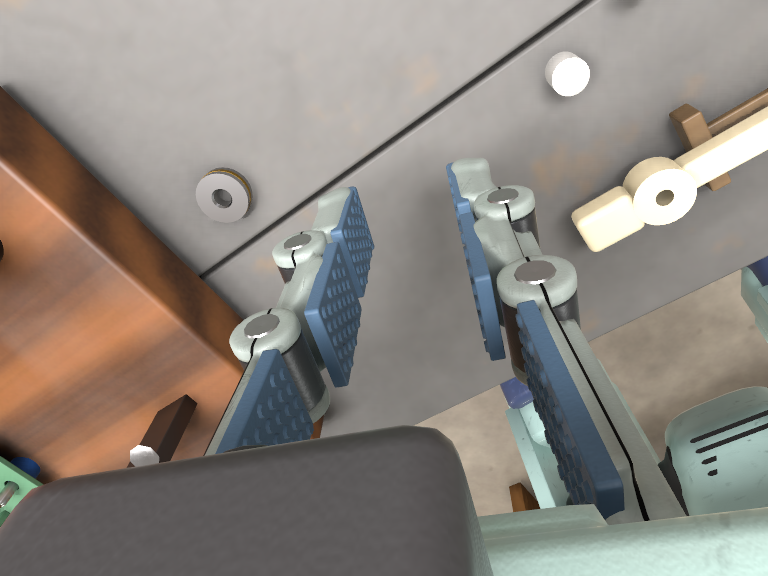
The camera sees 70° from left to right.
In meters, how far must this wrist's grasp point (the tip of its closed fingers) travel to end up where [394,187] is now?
0.085

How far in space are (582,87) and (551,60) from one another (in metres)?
0.018

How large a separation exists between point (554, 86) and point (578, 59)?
0.012 meters

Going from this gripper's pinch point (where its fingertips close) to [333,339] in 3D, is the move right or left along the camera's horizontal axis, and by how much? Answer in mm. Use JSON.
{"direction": "left", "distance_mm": 20}

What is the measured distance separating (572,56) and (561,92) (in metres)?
0.013

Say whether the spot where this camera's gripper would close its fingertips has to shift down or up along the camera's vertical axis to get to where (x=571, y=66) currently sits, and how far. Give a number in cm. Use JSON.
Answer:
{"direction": "up", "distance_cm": 6.6}

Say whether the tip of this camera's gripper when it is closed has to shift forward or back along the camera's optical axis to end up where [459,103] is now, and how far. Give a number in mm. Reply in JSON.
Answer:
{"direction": "forward", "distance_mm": 58}

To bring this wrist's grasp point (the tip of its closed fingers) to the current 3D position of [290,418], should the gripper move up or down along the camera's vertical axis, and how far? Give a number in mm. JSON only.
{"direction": "down", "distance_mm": 44}

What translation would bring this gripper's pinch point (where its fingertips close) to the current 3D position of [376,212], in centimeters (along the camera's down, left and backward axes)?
(-1.9, 1.1, -8.7)

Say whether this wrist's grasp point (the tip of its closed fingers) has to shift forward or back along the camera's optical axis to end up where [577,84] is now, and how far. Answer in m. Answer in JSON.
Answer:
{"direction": "forward", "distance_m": 0.038}

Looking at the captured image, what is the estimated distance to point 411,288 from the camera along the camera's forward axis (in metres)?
0.280

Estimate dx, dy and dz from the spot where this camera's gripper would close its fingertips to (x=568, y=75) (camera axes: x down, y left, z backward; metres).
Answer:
(-0.064, -0.062, -0.036)

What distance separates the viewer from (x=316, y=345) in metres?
0.139

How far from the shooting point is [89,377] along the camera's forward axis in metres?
0.270

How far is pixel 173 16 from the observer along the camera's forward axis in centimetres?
21.8

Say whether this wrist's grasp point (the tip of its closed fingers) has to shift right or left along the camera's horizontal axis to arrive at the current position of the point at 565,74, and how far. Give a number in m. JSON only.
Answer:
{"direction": "right", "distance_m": 0.061}

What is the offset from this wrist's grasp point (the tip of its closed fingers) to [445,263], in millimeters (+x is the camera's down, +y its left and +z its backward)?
(5, -23, -99)

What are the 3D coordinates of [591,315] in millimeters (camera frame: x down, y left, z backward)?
(14, -107, -283)

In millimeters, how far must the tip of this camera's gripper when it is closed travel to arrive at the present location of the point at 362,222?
21

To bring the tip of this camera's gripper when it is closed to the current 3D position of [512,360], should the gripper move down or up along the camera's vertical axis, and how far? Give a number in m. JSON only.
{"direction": "down", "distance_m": 0.033}
